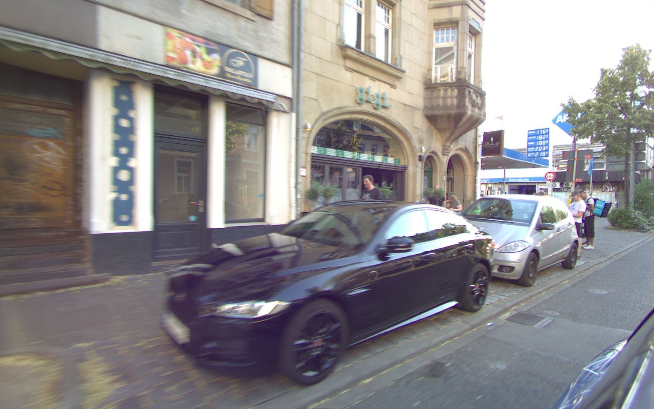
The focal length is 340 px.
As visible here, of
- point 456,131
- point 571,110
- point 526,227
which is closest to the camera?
point 526,227

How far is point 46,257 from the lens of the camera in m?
5.22

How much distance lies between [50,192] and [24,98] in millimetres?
1541

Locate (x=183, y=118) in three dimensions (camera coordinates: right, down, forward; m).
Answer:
(-3.82, -2.17, 9.30)

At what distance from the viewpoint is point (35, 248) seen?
5345mm

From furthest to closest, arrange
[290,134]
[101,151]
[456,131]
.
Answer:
[456,131]
[290,134]
[101,151]

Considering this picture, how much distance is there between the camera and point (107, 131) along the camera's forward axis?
551 centimetres

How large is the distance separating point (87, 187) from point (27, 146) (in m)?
1.19

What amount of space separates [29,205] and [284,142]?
4774 mm

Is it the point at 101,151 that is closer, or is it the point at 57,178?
the point at 101,151

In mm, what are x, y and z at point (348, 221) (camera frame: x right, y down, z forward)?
(375, 290, 4938)

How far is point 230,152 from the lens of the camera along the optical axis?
934 centimetres

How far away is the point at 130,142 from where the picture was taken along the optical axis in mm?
5727

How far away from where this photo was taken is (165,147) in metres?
6.40

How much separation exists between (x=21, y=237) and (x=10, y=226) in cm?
37

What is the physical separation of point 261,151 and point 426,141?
6.38 meters

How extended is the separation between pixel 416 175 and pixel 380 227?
8.37 meters

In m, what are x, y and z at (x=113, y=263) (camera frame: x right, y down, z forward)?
(-3.44, 1.00, 5.55)

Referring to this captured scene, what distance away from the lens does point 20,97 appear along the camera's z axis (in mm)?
5581

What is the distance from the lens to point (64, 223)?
6043mm

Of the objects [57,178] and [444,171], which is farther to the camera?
[444,171]

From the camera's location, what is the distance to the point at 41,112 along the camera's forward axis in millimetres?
5818

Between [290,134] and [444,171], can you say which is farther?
[444,171]
